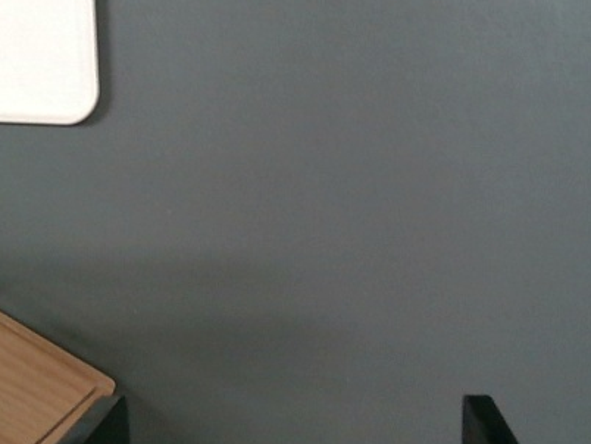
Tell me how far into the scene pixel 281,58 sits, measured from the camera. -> The camera is 51.2 centimetres from pixel 281,58.
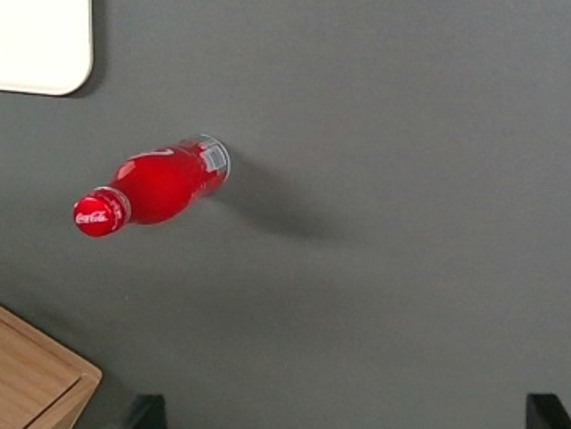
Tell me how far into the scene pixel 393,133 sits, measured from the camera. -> The camera is 51.6 centimetres from pixel 393,133.
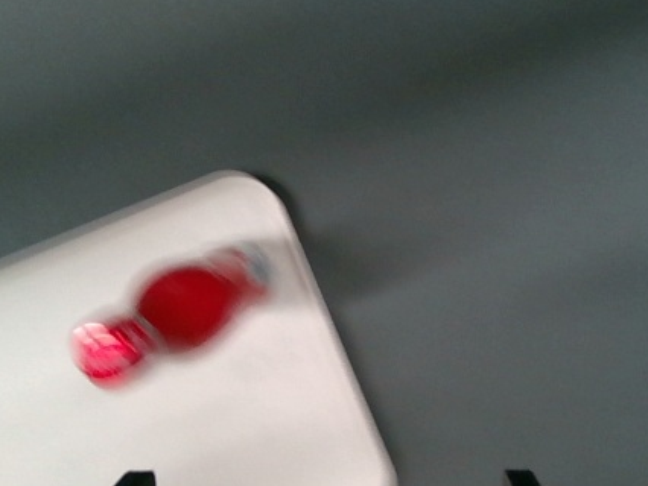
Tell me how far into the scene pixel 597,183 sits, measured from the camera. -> The camera is 37.9 centimetres from pixel 597,183.
